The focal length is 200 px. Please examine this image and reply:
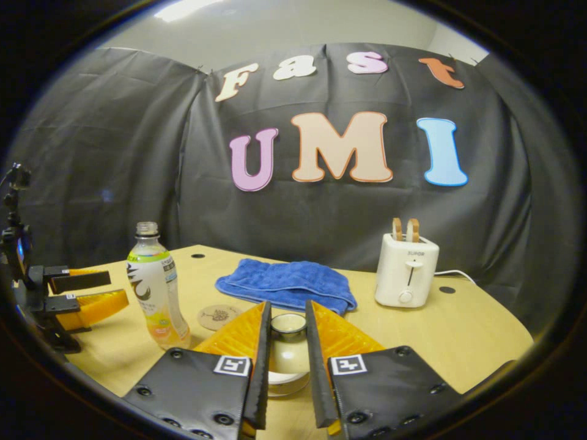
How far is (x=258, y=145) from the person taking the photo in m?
0.819

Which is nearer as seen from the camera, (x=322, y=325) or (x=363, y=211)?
(x=322, y=325)

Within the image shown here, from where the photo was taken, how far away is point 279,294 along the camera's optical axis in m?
0.397

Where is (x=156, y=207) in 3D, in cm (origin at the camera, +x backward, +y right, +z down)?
(-91.3, -77.0, -8.5)

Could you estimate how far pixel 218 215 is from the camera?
0.906 m

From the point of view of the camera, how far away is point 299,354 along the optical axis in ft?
0.312

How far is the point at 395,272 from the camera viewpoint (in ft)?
1.166

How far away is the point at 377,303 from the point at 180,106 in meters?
1.554

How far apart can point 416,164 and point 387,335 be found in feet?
2.000

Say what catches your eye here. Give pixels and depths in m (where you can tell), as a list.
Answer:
- wooden table [467, 330]
- white toaster [406, 272]: 0.342 m
- bottle [155, 287]: 0.163 m
- coaster [219, 316]: 0.301 m
- teacup lid [287, 360]: 0.091 m
- folded blue cloth [287, 284]: 0.413 m

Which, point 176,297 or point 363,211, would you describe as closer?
point 176,297

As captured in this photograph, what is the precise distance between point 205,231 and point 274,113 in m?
0.741

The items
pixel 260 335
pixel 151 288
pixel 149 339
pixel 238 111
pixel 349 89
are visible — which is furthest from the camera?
pixel 238 111

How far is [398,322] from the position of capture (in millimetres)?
296

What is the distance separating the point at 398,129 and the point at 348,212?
41.9 centimetres

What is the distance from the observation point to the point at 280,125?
0.780 m

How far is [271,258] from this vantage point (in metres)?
0.822

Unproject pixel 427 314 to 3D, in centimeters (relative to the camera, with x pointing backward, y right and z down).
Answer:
(-30.6, 29.4, 23.1)
